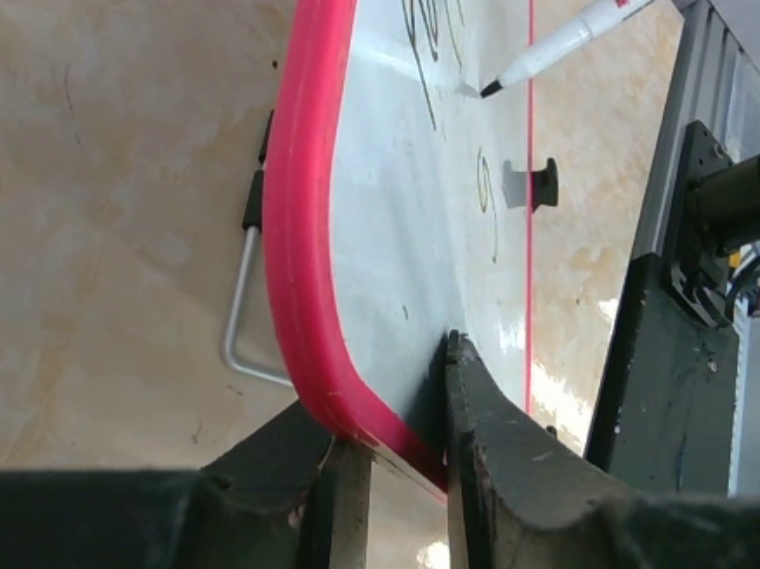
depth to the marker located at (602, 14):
19.6 centimeters
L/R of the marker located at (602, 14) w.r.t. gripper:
Right
